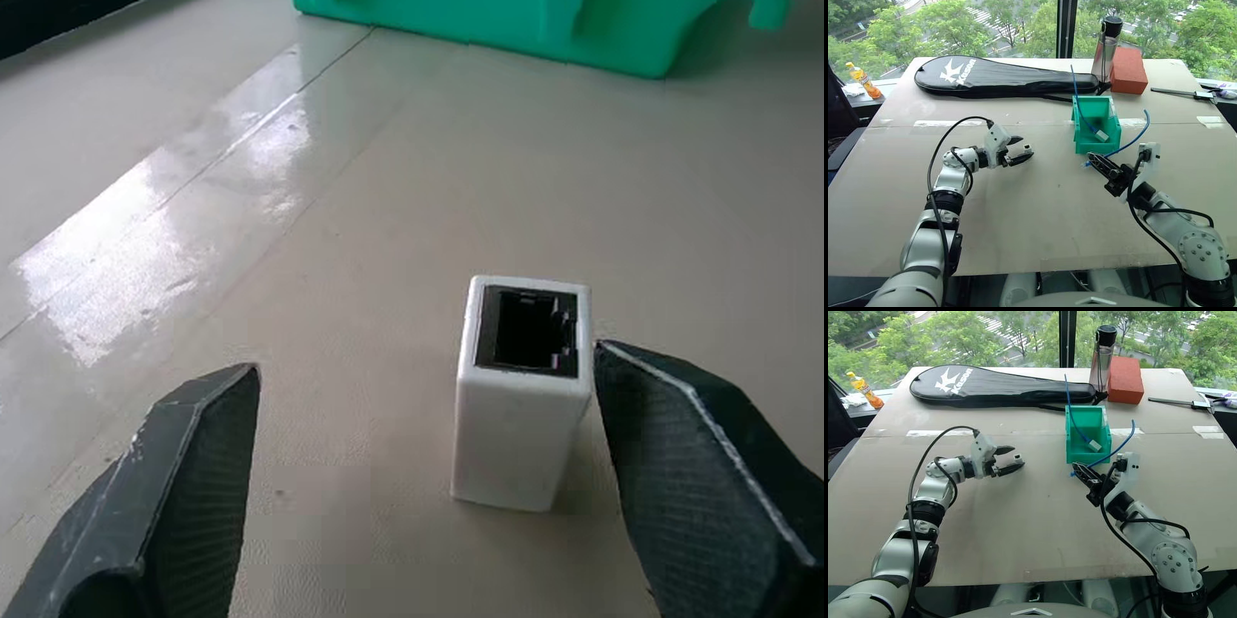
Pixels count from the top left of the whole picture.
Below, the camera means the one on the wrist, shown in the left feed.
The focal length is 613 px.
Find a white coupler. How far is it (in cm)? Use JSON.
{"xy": [524, 391], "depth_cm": 7.9}
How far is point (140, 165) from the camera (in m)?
0.187
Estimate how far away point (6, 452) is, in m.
0.119
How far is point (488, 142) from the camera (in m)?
0.181
